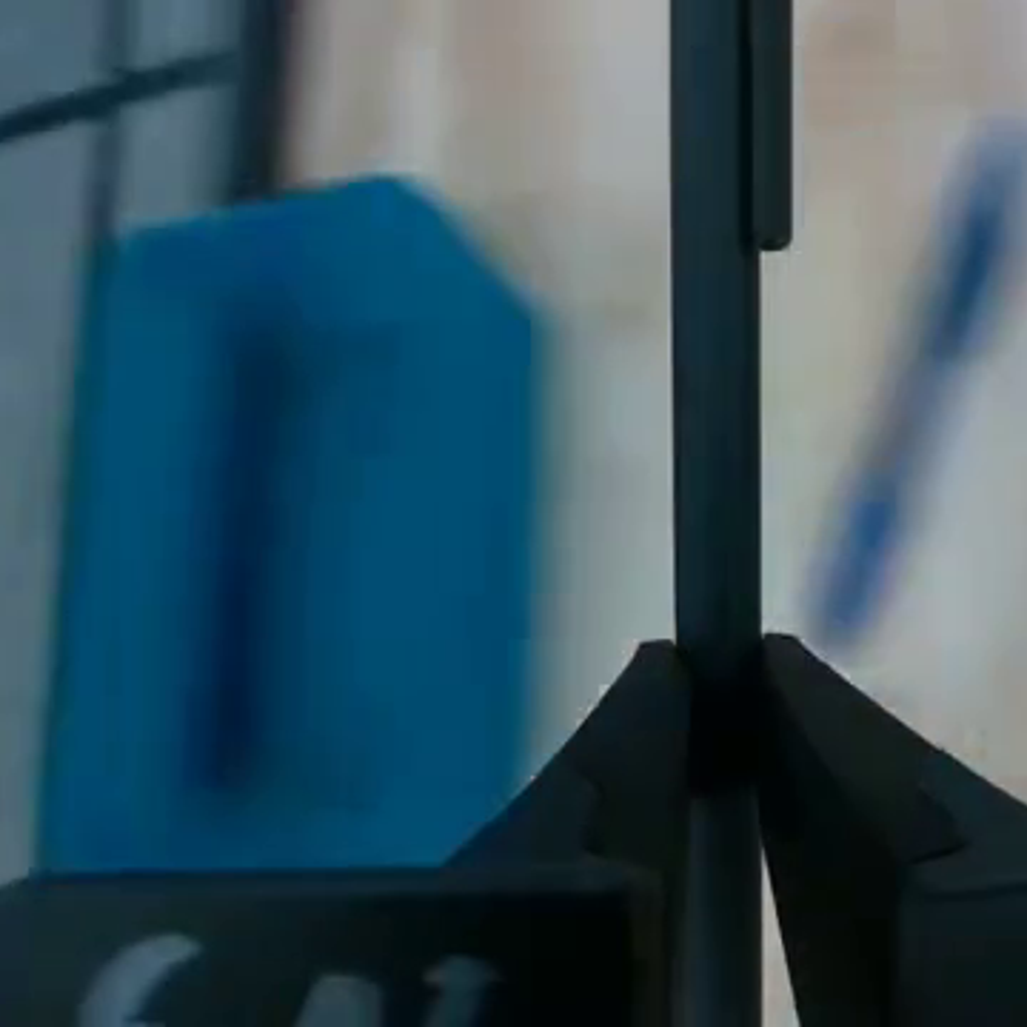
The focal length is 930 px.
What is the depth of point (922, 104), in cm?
23.5
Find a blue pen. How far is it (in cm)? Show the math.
Location: (979, 232)
Opposite edges: (839, 644), (1021, 125)
Size in pixels = sqrt((1021 - 839)^2 + (644 - 125)^2) = 550 px
True size ≈ 13.4 cm
Depth = focal length * true size / size in pixels = 930 * 13.4 / 550 = 22.7 cm
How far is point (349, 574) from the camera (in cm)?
29.6
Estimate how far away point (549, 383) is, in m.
0.273
